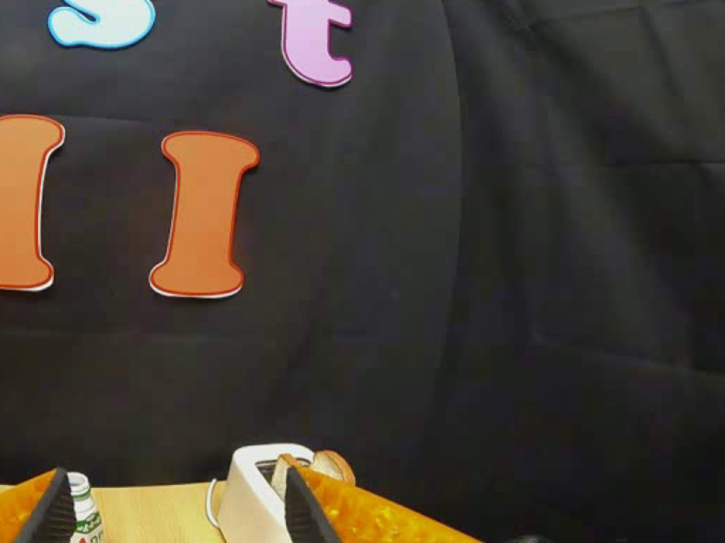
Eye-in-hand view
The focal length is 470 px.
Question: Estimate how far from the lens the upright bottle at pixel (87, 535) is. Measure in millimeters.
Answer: It's 359 millimeters away.

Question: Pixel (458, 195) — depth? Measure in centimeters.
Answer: Depth: 101.2 centimeters.

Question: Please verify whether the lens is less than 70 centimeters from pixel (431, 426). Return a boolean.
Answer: false

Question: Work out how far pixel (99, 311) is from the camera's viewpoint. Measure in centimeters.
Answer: It's roughly 61.4 centimeters from the lens.

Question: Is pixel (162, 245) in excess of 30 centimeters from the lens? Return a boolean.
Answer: true

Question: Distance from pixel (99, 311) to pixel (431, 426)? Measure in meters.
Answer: Roughly 0.745 meters in a straight line.

